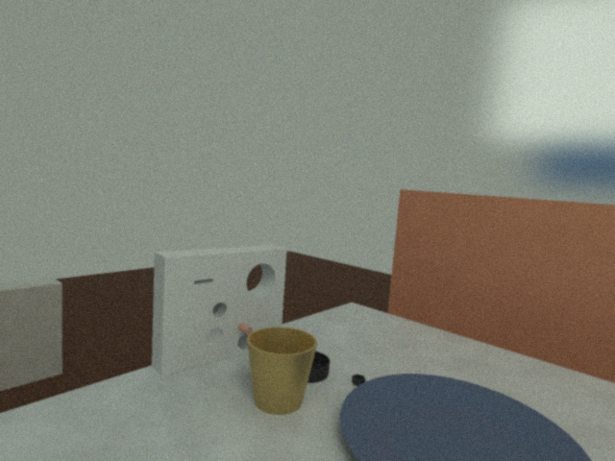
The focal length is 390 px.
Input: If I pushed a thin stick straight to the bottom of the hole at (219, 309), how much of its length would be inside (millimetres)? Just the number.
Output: 20
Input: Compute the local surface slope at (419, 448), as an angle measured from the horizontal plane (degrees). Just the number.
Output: 0
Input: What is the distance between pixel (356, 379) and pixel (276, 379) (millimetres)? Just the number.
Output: 134
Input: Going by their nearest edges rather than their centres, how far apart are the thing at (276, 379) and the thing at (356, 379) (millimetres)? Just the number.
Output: 75
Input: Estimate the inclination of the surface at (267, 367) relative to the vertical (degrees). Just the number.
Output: 9
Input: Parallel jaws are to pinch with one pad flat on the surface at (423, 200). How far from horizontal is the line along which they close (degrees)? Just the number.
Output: 0
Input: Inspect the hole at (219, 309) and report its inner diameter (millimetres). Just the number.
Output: 21
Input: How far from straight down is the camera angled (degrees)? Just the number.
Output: 83
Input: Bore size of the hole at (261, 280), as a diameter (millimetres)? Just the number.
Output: 51
